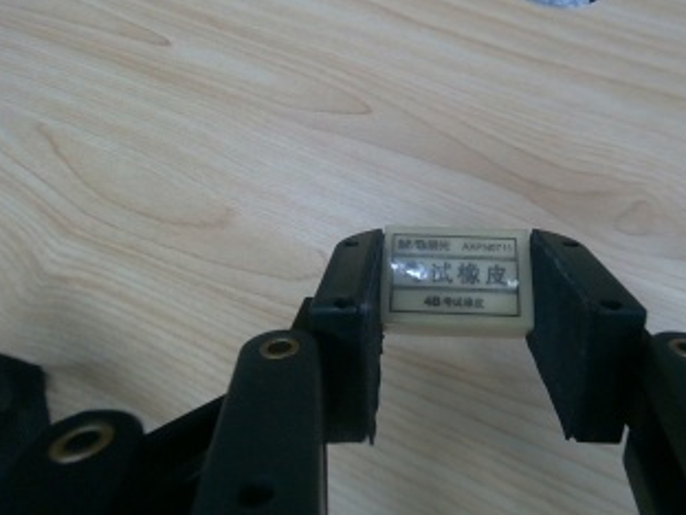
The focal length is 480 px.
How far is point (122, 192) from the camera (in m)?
0.179
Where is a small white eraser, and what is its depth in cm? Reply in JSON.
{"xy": [456, 289], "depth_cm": 9.7}
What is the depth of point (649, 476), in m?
0.066
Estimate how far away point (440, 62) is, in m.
0.194
